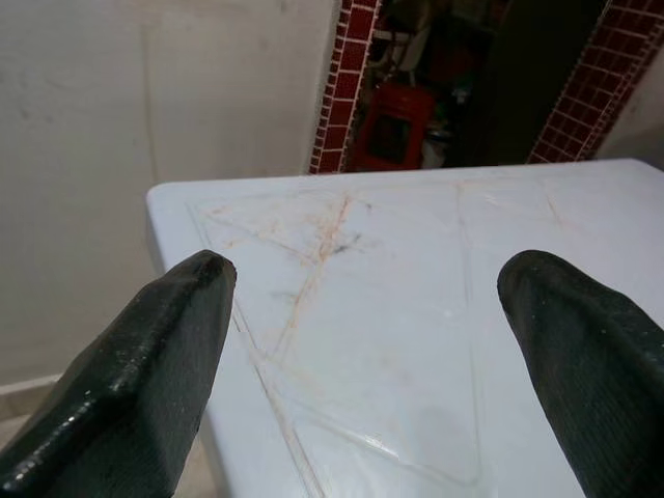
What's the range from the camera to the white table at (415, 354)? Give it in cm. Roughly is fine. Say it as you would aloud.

twenty-five centimetres

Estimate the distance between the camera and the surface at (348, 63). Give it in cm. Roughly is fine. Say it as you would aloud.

seventy-six centimetres

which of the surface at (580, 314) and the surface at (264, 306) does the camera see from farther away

the surface at (264, 306)

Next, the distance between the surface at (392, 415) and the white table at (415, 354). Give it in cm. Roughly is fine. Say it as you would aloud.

five centimetres

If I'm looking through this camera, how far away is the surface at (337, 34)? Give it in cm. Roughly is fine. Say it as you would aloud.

seventy-three centimetres

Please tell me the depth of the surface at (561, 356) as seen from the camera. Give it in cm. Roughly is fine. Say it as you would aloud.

eight centimetres

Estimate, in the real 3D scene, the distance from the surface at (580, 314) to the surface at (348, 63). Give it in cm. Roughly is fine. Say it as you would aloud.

seventy-seven centimetres

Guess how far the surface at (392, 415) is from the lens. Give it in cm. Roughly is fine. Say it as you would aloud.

twenty-one centimetres

